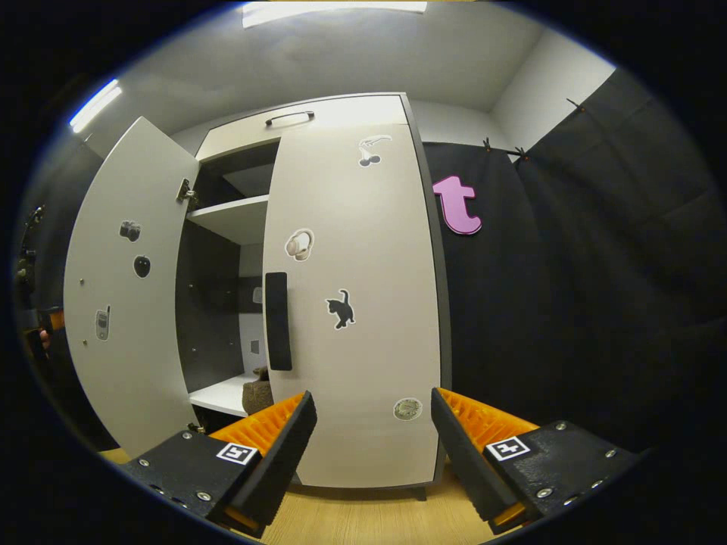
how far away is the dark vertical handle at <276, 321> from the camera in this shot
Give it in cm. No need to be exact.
30 centimeters
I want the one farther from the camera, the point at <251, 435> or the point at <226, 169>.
the point at <226, 169>
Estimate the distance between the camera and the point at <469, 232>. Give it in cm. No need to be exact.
78 centimeters
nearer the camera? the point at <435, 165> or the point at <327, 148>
the point at <327, 148>
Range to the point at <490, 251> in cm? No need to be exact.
76 centimeters
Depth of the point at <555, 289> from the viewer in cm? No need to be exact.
66 centimeters
